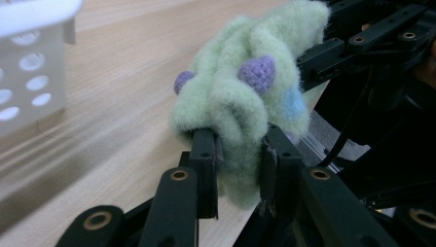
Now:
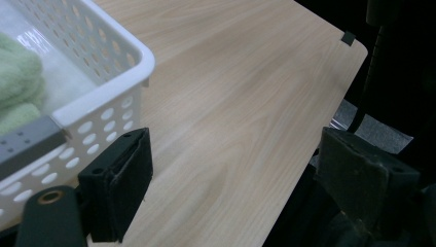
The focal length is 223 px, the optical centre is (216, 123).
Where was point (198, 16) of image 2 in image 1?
out of view
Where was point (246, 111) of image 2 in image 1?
hidden
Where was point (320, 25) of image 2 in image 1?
hidden
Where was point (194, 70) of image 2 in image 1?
[156, 41]
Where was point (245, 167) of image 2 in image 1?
hidden
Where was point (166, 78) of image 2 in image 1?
[116, 44]
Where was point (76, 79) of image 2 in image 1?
out of view
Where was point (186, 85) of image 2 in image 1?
[143, 58]
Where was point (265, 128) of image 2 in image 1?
hidden
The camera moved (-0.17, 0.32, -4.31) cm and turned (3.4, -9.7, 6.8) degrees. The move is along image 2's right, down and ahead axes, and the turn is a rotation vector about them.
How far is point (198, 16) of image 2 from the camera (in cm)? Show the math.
In image 1: out of view, so can't triangulate
Depth ≈ 32.4 cm
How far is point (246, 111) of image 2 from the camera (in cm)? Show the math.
In image 1: hidden, so can't triangulate
Depth ≈ 24.0 cm
